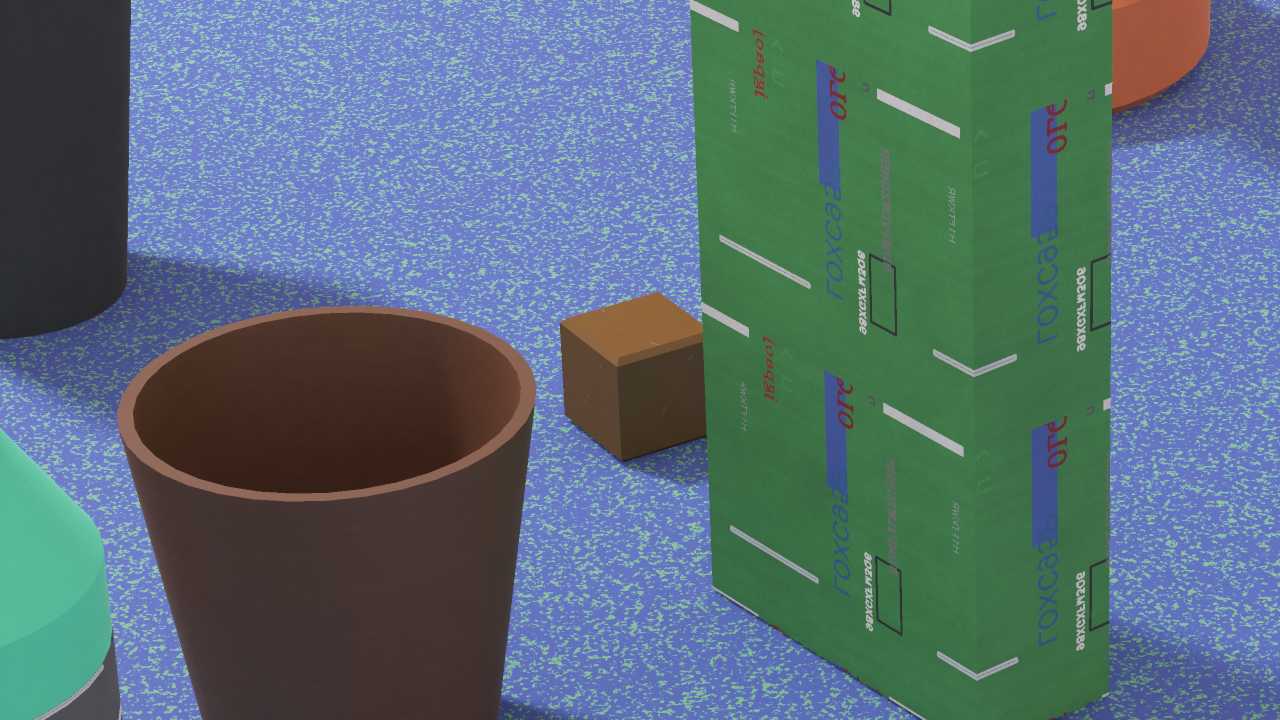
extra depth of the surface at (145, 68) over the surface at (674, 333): 20.8 centimeters
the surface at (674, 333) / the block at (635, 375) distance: 1.4 centimeters
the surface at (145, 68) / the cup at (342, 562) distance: 39.2 centimeters
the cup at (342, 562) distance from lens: 86.7 centimeters
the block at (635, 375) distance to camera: 101.9 centimeters
